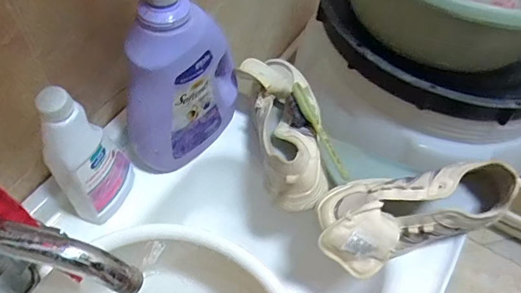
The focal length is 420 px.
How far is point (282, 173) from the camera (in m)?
0.560
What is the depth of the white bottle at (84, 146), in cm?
48.7
